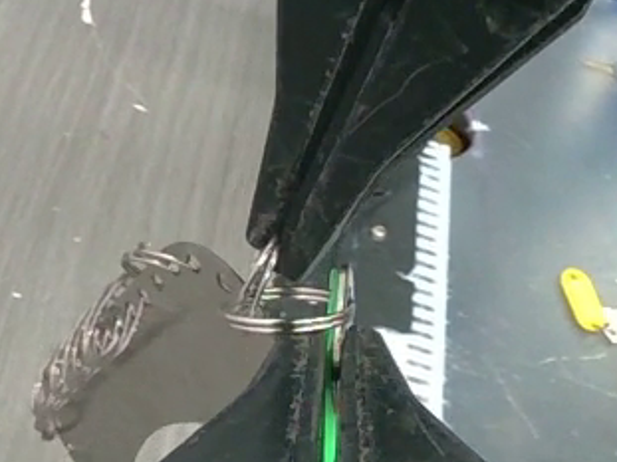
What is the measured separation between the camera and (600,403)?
56.3 cm

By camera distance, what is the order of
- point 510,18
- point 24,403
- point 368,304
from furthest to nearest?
point 368,304 > point 24,403 > point 510,18

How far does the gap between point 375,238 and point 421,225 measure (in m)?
0.04

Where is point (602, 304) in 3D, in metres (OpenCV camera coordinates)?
(0.213, 0.053, 0.613)

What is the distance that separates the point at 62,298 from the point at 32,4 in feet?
0.74

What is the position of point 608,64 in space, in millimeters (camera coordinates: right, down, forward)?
(275, -153, 776)

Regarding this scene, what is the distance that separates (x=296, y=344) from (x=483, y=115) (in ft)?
1.90

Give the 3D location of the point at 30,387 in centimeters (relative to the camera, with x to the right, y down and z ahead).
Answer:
(-14.4, 8.1, 44.9)

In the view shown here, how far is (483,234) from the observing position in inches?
23.98

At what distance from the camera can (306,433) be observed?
0.308 ft

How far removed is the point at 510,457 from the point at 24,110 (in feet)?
1.21

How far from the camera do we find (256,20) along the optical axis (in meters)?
0.65

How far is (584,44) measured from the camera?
777 mm

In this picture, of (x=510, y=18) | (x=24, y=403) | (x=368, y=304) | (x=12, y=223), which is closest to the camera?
(x=510, y=18)

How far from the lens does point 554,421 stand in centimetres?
54.4

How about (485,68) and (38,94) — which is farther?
(38,94)

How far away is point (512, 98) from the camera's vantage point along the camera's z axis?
2.308 feet

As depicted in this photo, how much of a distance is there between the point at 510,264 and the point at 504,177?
79mm

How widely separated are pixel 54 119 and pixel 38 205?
0.213ft

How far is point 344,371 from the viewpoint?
4.45 inches

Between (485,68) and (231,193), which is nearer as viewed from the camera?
(485,68)

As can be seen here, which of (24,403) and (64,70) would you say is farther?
(64,70)

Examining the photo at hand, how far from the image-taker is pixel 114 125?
556mm
